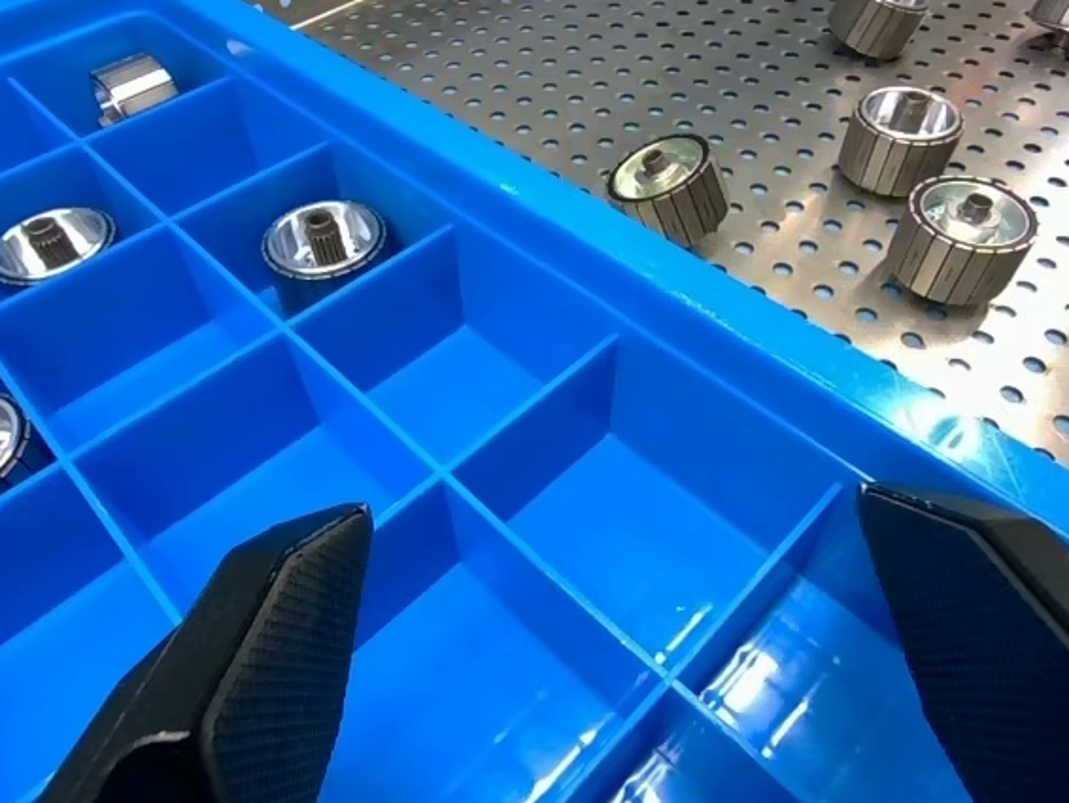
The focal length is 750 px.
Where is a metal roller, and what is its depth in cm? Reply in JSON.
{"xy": [905, 131], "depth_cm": 29.9}
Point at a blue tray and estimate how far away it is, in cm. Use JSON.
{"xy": [627, 656], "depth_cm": 14.0}
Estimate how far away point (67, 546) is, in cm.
17.3
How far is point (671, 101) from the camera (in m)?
0.35
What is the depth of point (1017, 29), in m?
0.39
